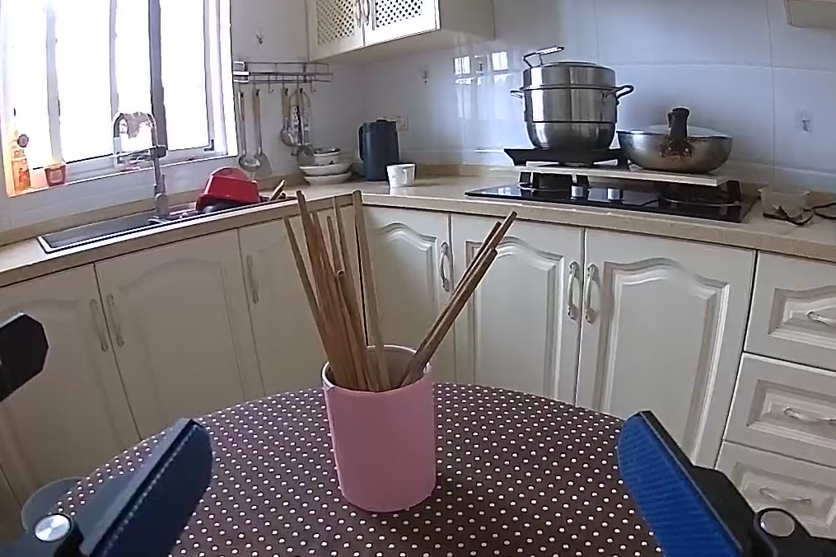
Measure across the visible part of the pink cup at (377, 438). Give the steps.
Real span ≈ 7.0 cm
Opposite edges: (331, 438), (436, 438)
Span in pixels = 436 − 331 = 105 px
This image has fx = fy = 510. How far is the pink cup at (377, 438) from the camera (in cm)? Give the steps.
Distance = focal length × real span ÷ span in pixels = 510 × 7.0 ÷ 105 = 34.0 cm
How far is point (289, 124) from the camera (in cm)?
193.4
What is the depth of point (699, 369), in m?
0.91
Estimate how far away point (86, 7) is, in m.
1.29
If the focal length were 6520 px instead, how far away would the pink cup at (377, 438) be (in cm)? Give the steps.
Distance = focal length × real span ÷ span in pixels = 6520 × 7.0 ÷ 105 = 434.7 cm
